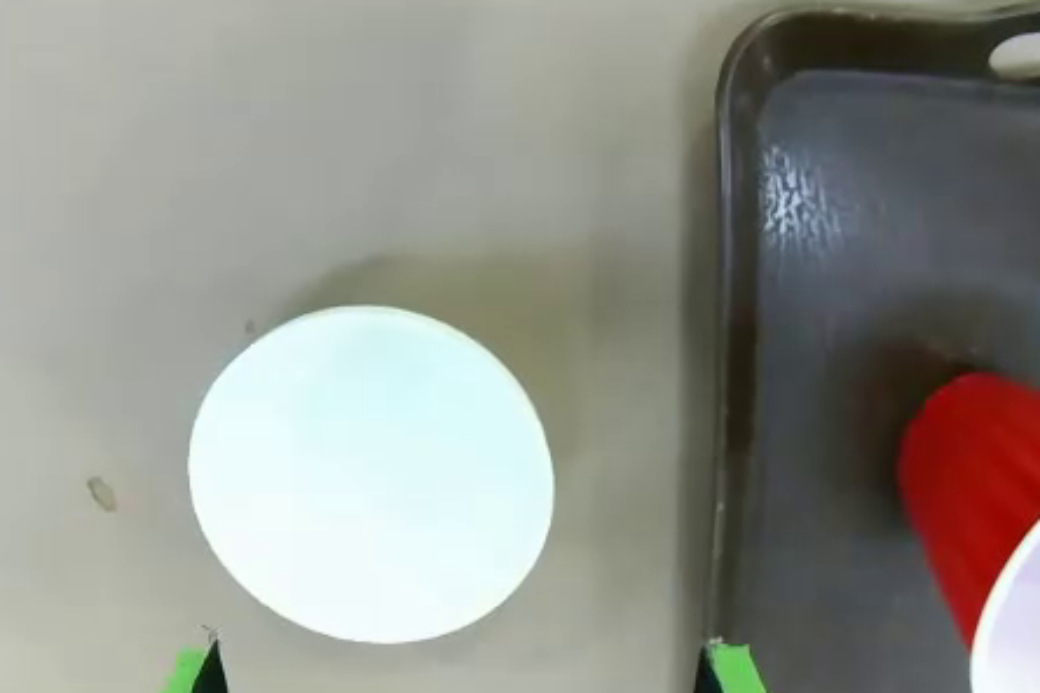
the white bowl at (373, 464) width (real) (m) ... 0.112
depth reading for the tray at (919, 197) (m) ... 0.244
